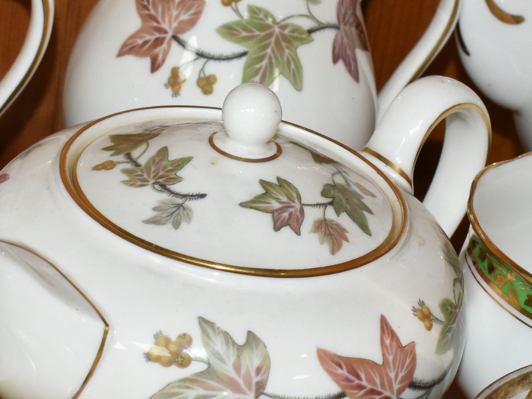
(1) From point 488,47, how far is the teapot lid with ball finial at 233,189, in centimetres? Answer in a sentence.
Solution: The real-world distance between point 488,47 and the teapot lid with ball finial at 233,189 is approximately 17.1cm.
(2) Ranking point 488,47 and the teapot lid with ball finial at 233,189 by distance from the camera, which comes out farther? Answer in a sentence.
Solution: Of point 488,47 and the teapot lid with ball finial at 233,189, the more distant from the viewpoint is point 488,47.
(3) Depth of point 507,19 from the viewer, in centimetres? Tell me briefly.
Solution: Point 507,19 has a depth from the camera of 75.7cm.
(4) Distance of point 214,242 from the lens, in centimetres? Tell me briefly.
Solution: The range from the camera to point 214,242 is 61.1cm.
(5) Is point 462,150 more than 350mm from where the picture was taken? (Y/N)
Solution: Y
